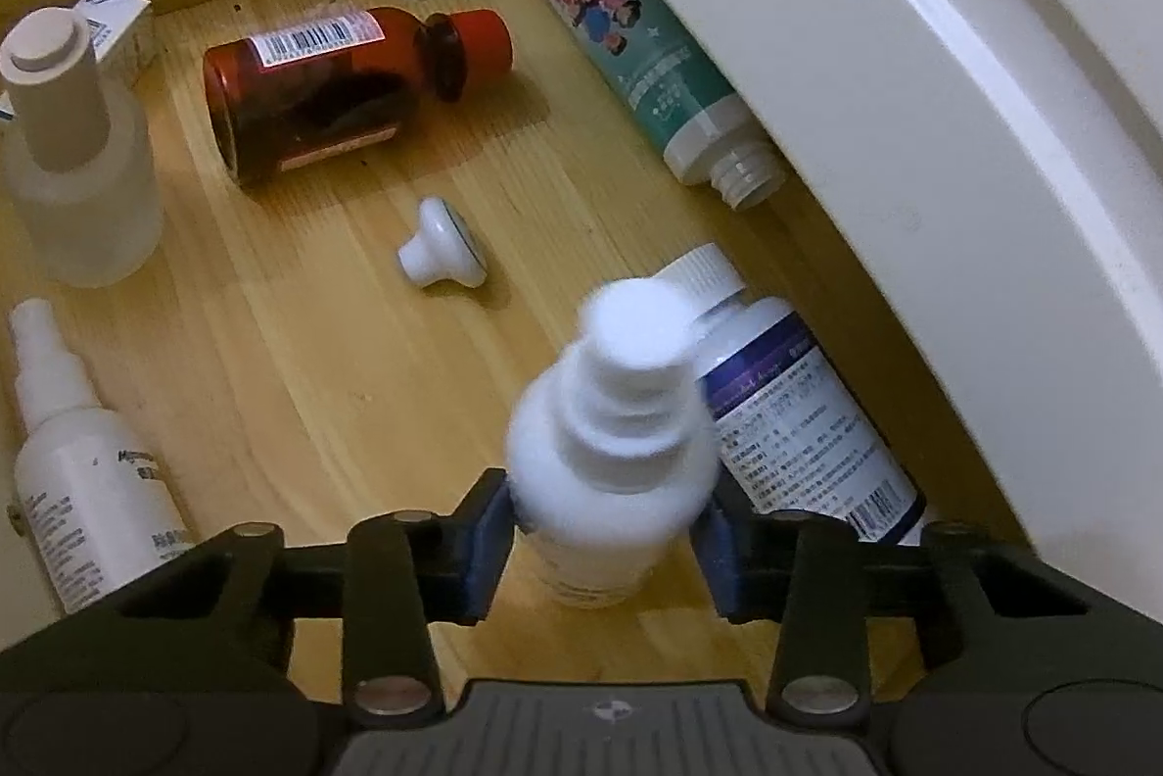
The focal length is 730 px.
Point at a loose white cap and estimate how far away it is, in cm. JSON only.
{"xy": [442, 244], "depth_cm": 20.8}
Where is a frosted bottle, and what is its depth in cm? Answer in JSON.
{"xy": [80, 161], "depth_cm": 14.8}
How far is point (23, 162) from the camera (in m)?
0.141
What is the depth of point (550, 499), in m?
0.110
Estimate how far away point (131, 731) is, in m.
0.044
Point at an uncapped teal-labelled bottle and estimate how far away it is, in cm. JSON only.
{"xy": [633, 43], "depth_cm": 25.7}
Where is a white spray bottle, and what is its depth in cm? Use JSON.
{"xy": [604, 464], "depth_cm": 10.1}
